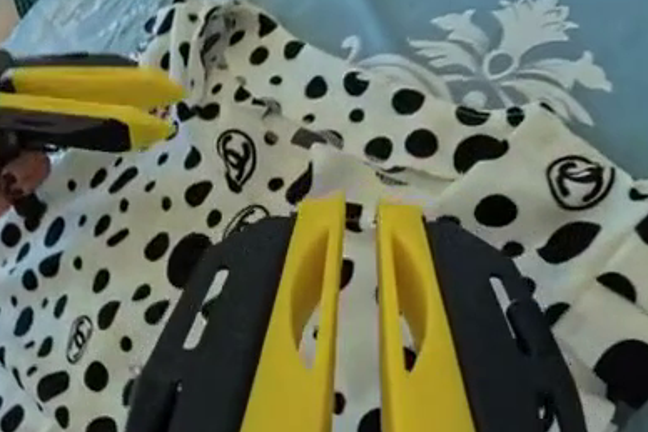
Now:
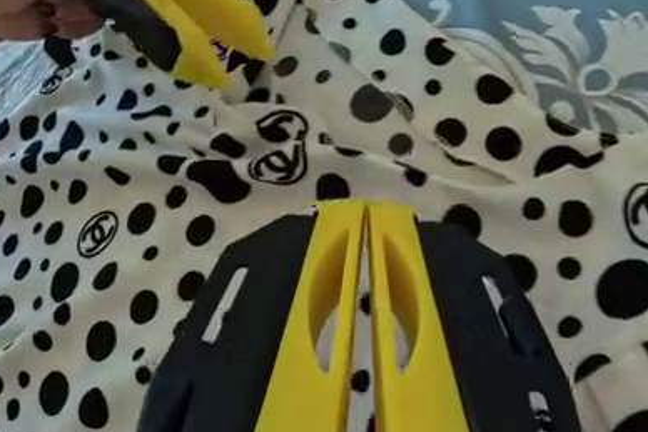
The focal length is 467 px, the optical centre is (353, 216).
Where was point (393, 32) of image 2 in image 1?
[314, 79]
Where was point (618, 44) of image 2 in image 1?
[513, 27]
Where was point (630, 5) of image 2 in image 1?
out of view
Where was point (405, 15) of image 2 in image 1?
[322, 61]
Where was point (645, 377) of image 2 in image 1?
[610, 311]
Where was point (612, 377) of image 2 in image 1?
[576, 321]
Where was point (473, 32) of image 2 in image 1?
[383, 57]
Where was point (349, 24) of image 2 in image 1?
[276, 81]
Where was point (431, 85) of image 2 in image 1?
[355, 114]
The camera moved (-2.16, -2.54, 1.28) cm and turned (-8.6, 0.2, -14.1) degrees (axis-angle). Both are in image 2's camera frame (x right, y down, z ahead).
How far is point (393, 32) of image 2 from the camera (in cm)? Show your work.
Same point in image 1: (314, 79)
Lens distortion: too large to triangulate
Depth by eye ≈ 25.0 cm
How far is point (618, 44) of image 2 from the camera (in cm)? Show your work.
Same point in image 1: (513, 27)
Lens distortion: too large to triangulate
Depth by eye ≈ 21.0 cm
